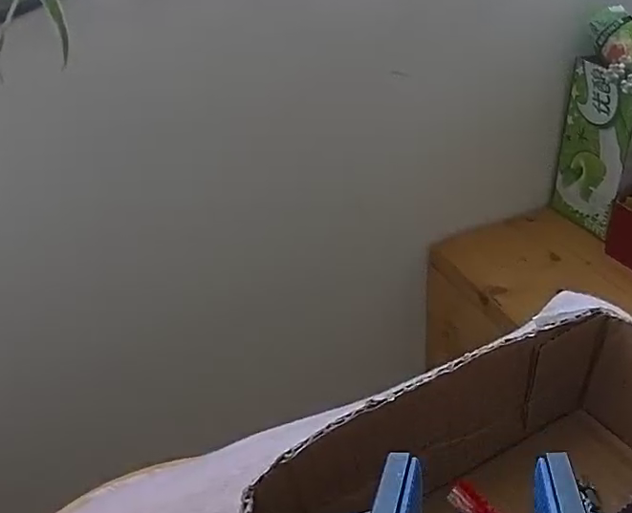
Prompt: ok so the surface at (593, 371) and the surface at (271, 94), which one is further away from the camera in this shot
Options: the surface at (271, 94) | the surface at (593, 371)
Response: the surface at (271, 94)

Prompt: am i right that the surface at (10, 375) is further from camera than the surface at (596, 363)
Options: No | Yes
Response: Yes

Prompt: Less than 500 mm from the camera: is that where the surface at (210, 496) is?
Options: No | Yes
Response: Yes

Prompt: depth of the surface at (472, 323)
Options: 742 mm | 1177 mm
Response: 742 mm

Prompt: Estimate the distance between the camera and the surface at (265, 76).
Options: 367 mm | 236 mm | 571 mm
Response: 571 mm

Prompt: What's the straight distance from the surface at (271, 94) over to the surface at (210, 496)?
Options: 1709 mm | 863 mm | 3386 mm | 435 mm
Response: 435 mm

